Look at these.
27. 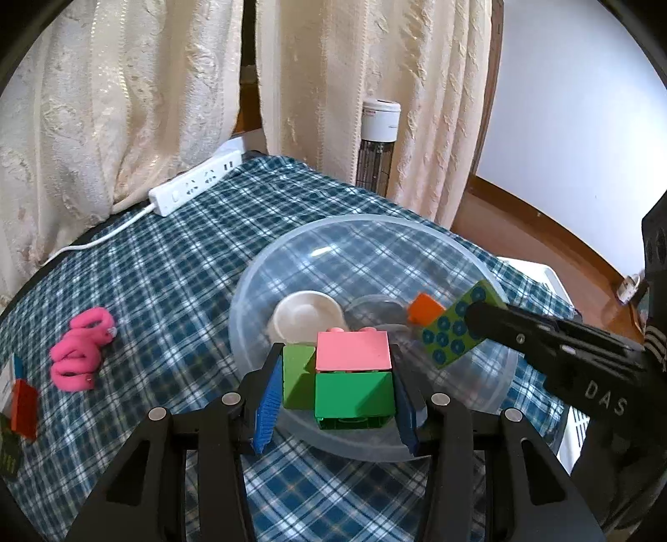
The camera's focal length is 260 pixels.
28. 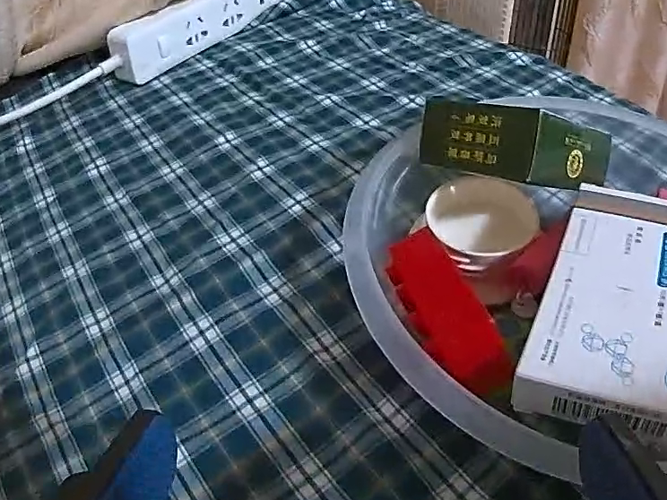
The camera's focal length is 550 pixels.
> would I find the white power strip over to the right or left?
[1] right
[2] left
2
